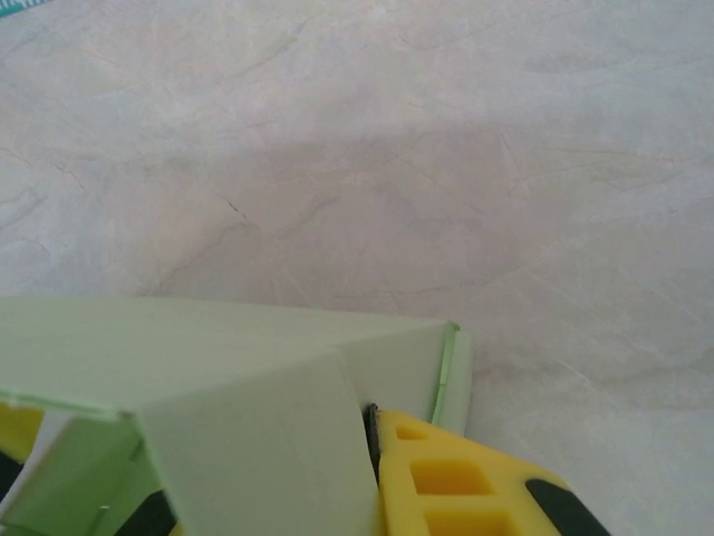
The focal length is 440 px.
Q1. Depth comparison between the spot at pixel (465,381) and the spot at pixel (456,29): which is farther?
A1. the spot at pixel (456,29)

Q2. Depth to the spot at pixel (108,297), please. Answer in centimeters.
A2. ~27.9 centimeters

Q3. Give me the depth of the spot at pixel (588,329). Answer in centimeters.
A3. ~17.5 centimeters

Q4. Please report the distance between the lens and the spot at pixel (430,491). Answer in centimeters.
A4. ~7.0 centimeters

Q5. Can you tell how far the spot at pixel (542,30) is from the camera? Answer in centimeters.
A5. ~22.7 centimeters

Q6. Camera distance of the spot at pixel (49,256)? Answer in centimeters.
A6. ~31.9 centimeters

